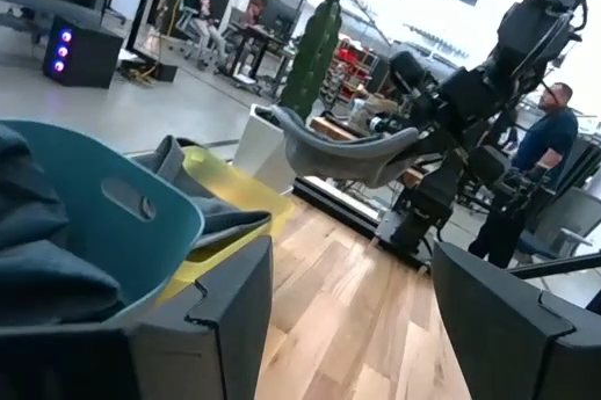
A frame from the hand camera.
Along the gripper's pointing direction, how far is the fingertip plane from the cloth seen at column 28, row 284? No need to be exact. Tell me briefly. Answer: Around 83 mm to go.
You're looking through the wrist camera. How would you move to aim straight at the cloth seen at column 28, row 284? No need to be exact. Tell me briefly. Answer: Move 184 mm to the left and 65 mm down.
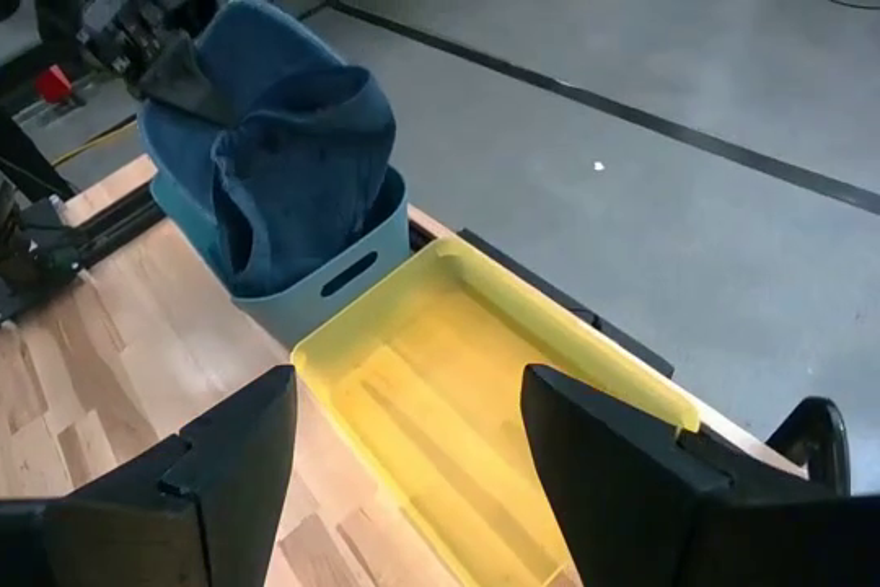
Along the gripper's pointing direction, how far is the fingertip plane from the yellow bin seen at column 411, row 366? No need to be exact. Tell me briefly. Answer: Around 345 mm to go.
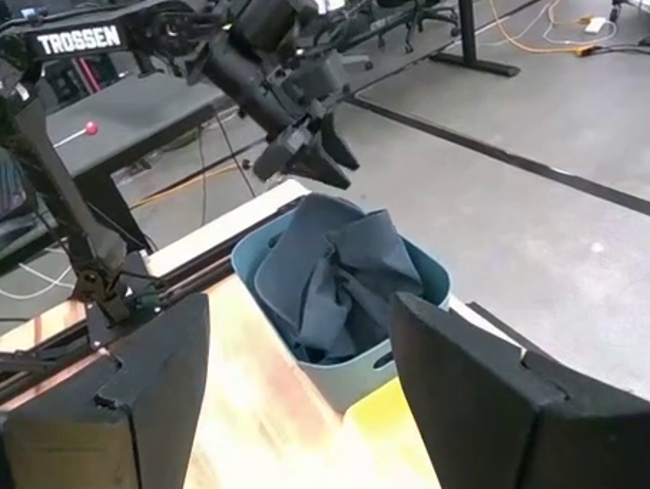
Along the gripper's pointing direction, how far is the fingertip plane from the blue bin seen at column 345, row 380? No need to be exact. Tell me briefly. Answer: Around 291 mm to go.
